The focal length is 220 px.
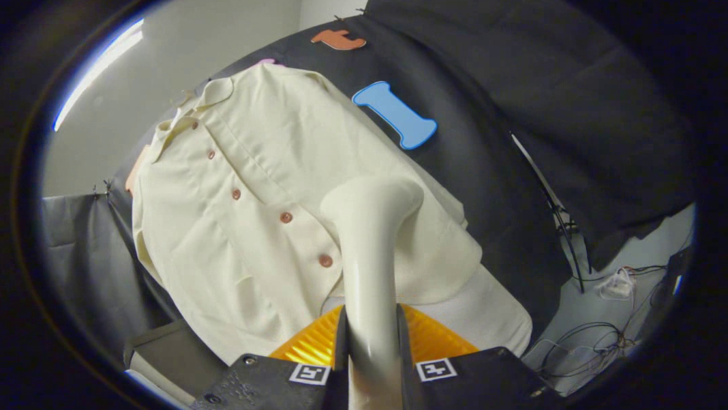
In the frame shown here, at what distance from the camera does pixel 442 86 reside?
0.646 meters

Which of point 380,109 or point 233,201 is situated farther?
point 380,109

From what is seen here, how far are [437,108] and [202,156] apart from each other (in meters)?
0.676

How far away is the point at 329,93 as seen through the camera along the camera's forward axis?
0.980 ft

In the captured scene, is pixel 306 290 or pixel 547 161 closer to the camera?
pixel 306 290

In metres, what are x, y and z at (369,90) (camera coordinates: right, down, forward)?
(0.015, -0.454, 0.678)

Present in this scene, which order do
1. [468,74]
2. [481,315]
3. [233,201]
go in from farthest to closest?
[468,74]
[233,201]
[481,315]

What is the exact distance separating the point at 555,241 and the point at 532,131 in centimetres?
47.1

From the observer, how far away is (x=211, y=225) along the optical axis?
0.244m

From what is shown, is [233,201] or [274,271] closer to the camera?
[274,271]

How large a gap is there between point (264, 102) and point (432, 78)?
24.83 inches

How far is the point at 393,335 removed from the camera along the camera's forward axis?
0.107 metres

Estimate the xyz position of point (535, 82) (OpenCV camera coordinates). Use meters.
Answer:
(0.564, -0.483, 0.464)

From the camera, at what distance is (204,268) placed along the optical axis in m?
0.226

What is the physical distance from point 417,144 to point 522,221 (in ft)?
1.453

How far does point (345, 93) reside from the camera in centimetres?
67.2

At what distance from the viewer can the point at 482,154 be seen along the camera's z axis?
610mm

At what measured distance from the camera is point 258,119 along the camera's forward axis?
11.31 inches

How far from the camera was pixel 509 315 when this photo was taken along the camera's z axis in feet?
0.618

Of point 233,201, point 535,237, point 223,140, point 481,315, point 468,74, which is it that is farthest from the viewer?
point 468,74

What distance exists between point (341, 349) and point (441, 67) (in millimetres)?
945

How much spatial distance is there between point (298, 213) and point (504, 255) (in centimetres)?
61.3

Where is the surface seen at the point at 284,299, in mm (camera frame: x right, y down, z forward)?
(-88, 117, 213)
